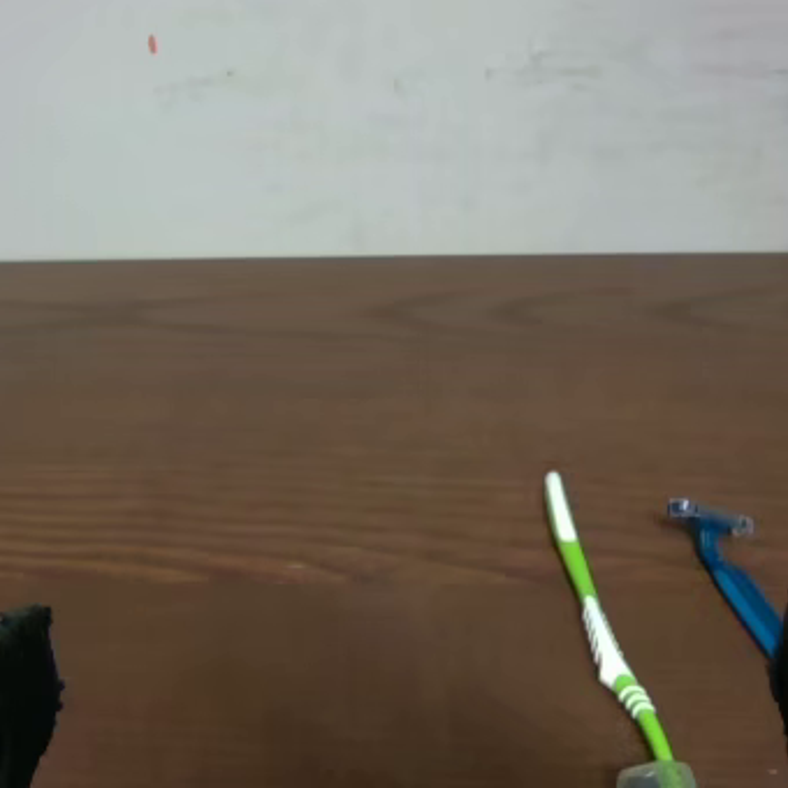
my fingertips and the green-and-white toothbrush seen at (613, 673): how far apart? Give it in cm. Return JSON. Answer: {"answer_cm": 20.5}
